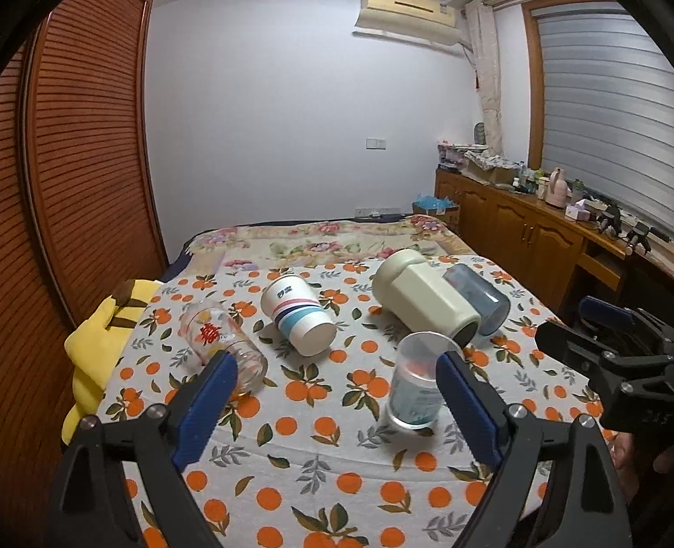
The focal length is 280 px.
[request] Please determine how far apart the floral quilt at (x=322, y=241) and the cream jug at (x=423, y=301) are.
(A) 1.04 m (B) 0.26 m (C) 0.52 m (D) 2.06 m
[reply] (A)
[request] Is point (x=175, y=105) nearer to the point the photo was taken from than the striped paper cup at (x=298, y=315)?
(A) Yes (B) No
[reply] (B)
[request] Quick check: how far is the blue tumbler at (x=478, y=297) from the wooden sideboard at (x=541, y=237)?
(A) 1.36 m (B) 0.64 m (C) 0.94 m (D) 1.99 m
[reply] (A)
